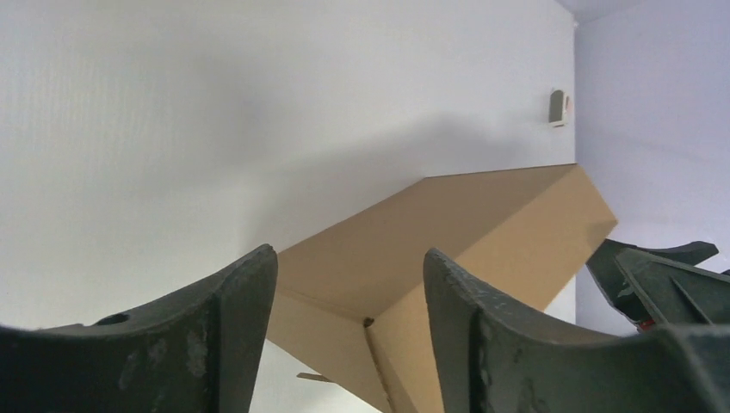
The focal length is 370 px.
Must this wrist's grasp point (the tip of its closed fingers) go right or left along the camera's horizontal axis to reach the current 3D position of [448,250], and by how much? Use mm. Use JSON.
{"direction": "right", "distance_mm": 56}

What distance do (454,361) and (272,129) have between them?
0.915 feet

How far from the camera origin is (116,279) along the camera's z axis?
0.259 m

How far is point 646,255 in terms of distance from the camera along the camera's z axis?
25.8cm

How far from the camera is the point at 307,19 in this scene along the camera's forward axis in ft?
1.161

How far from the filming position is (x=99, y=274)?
0.831 feet

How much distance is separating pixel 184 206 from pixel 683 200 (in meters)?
0.784

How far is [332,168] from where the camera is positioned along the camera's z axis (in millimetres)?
372

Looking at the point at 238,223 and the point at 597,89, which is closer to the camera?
the point at 238,223

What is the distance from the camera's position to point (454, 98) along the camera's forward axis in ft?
1.611

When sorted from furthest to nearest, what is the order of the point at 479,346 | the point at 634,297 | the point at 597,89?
the point at 597,89, the point at 634,297, the point at 479,346

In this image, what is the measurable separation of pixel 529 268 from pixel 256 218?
219 mm

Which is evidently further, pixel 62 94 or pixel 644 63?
pixel 644 63

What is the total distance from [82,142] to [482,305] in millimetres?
279

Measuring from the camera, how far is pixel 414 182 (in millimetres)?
445

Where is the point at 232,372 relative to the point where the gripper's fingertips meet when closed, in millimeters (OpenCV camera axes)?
(-30, 28, -48)

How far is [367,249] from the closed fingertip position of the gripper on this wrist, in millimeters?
116

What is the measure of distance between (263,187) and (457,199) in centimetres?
16.9

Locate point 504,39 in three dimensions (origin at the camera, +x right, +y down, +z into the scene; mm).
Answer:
(213, -259, 561)

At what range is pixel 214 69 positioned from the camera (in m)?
0.301

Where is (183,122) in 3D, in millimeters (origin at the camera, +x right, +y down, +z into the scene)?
(-140, -67, 287)

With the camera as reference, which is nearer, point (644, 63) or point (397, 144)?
point (397, 144)

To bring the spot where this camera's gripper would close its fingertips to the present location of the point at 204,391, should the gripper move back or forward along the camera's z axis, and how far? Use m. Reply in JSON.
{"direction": "back", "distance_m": 0.065}

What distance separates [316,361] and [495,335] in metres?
0.203

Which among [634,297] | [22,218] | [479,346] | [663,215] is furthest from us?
[663,215]

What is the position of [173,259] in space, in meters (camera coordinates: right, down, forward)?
(-0.145, 0.039, 0.282)

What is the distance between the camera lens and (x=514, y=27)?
582 mm
